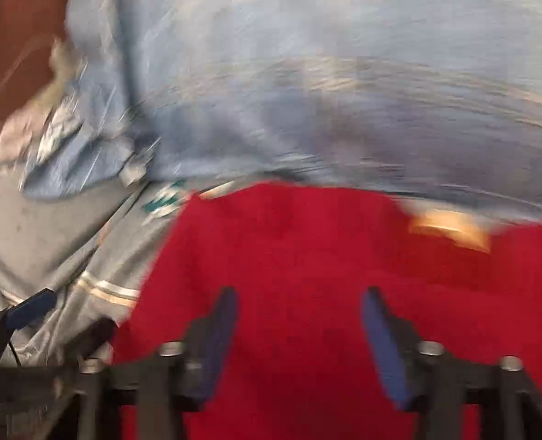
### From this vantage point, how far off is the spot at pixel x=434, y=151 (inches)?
Seen from the camera, the spot at pixel x=434, y=151 lies at a depth of 7.5in.

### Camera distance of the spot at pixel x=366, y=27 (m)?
The spot at pixel x=366, y=27 is at a depth of 0.162m.

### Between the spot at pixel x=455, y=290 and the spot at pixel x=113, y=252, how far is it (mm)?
A string stretched from the spot at pixel x=113, y=252 to the spot at pixel x=455, y=290 would measure 326mm.

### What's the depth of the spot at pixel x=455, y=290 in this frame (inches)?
The depth of the spot at pixel x=455, y=290 is 5.8in.

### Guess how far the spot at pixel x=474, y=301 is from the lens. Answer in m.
Relative to the camera, the spot at pixel x=474, y=301 sits at a depth of 0.135m.

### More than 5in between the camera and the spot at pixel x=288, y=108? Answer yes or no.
Yes

